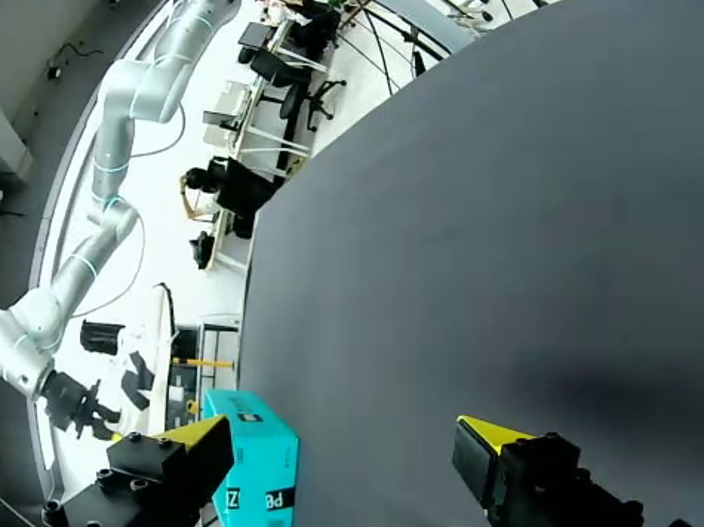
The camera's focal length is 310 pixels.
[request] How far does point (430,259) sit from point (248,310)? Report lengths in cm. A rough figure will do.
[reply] Approximately 88cm.
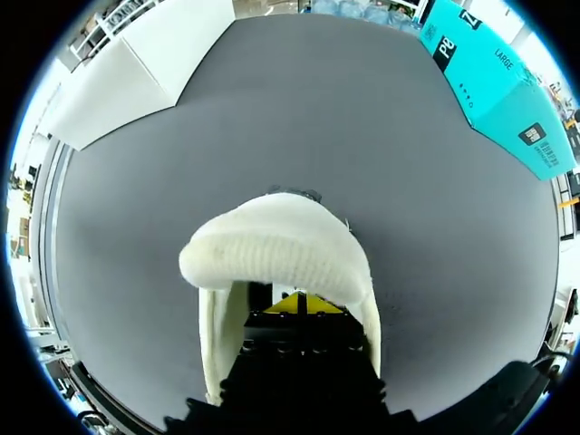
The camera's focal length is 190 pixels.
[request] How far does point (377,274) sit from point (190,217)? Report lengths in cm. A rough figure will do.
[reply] Approximately 17cm.
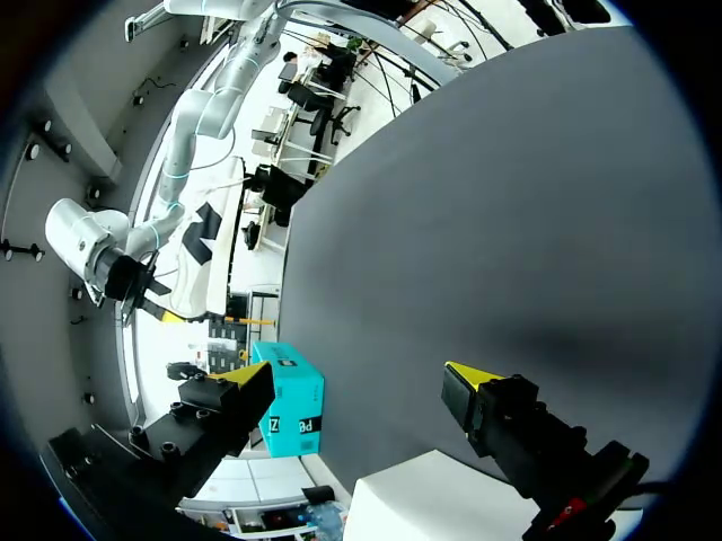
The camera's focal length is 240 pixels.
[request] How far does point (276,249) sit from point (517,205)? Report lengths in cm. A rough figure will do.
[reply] Approximately 330cm.
